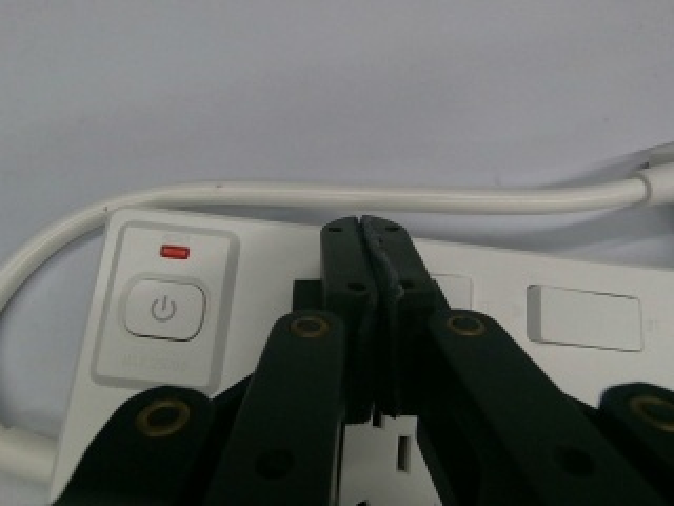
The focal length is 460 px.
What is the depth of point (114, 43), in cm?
15.0
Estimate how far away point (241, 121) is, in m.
0.147
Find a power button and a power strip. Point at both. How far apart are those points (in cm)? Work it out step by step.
Power button: at (165, 302), depth ≈ 10.6 cm
Power strip: at (616, 323), depth ≈ 11.3 cm
Difference across the image ≈ 11.0 cm
Depth difference = 11.3 − 10.6 = 0.7 cm
Straight-line distance = √(difference across the image² + depth difference²) = √(11.0² + 0.7²) = 11.0 cm
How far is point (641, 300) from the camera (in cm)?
11.5
